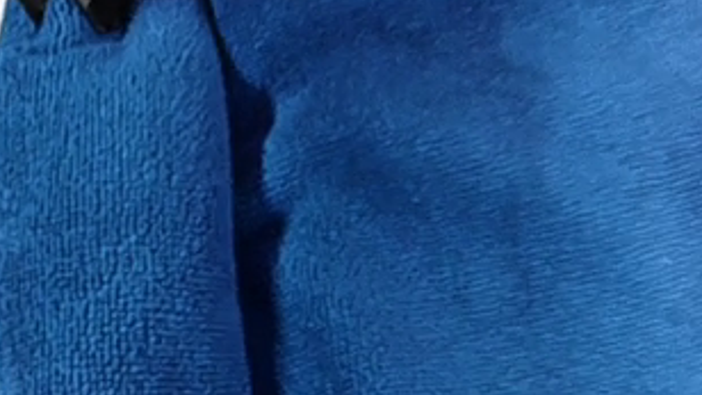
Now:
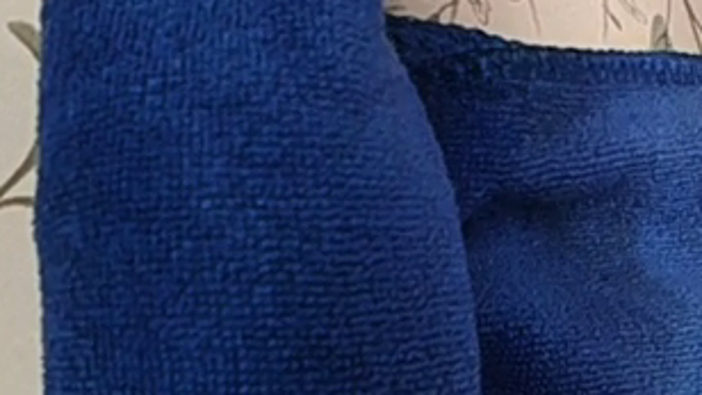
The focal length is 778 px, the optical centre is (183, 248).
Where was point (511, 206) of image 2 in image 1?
[369, 31]
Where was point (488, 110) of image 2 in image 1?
out of view
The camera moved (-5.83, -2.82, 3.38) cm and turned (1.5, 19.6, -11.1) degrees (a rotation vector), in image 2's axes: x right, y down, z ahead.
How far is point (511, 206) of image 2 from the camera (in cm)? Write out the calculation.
In image 1: (369, 31)
Lens distortion: too large to triangulate
Depth ~ 11.4 cm
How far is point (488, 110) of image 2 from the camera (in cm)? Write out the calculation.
In image 1: out of view, so can't triangulate
Depth ~ 11.7 cm
